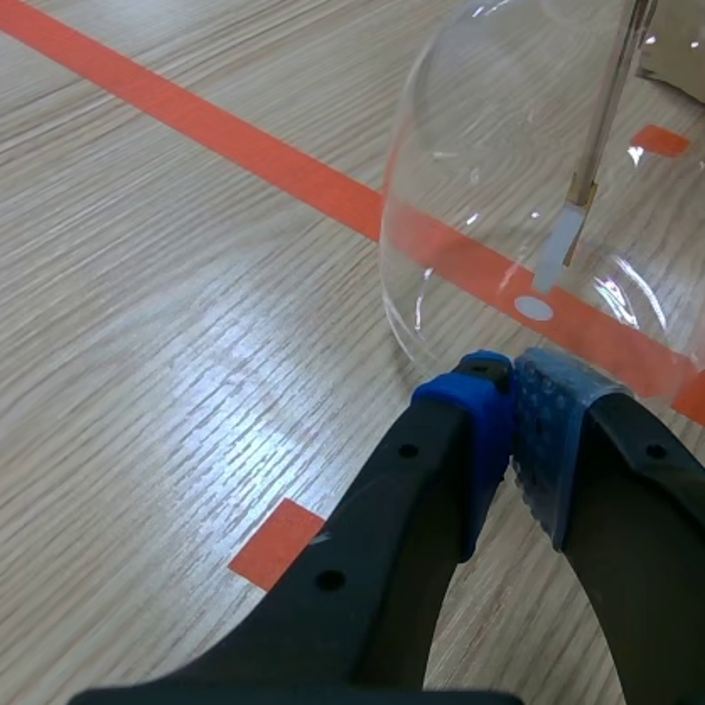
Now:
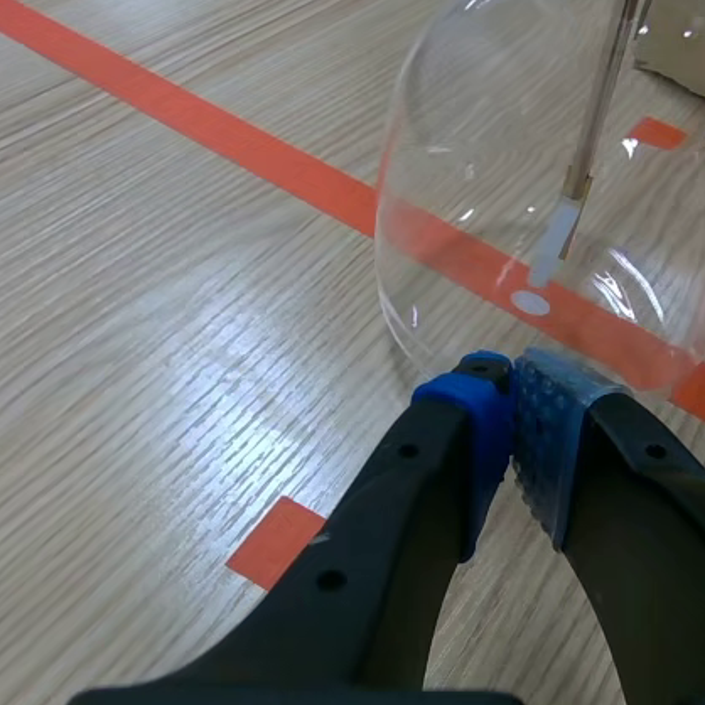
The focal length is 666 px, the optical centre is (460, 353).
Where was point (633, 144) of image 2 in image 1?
[639, 151]
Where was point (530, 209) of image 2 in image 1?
[534, 215]
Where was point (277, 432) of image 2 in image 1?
[280, 435]
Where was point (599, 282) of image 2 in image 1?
[602, 288]
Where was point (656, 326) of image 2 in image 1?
[659, 332]
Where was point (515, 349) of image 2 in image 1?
[516, 351]
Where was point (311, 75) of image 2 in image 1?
[316, 78]
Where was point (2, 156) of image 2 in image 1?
[8, 156]
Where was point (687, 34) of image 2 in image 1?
[694, 44]
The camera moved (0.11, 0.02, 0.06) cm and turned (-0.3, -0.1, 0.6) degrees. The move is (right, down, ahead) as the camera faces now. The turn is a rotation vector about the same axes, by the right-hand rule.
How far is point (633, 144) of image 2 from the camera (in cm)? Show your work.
In image 1: (639, 151)
Lens distortion: small
Without the rotation = (639, 151) rotated by (0.3, 0.1, -0.6) degrees = (638, 145)
Parallax in x = 638 - 633 = 5 px, too small to triangulate
Depth by eye ≈ 26.0 cm
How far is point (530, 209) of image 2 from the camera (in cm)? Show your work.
In image 1: (534, 215)
Lens distortion: small
Without the rotation = (534, 215) rotated by (0.3, 0.1, -0.6) degrees = (534, 211)
Parallax in x = 534 - 530 = 4 px, too small to triangulate
Depth by eye ≈ 22.6 cm
